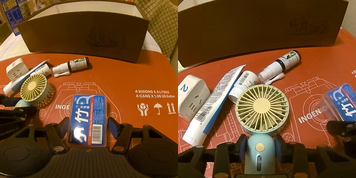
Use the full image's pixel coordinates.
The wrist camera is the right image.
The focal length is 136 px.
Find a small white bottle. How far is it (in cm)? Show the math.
Position in the image: (244, 84)
Endpoints: (229, 99), (254, 73)
Span in pixels = sqrt((254 - 229)^2 + (99 - 73)^2) = 36 px
Real span ≈ 5.1 cm
Depth = focal length * real span / span in pixels = 136 * 5.1 / 36 = 19.3 cm
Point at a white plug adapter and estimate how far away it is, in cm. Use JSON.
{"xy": [189, 97], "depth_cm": 15.8}
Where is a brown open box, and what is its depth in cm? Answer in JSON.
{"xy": [254, 23], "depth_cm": 19.3}
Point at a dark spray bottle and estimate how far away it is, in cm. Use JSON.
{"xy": [281, 64], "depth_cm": 20.7}
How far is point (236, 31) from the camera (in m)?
0.201
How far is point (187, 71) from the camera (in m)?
0.239
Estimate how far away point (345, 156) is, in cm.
7.1
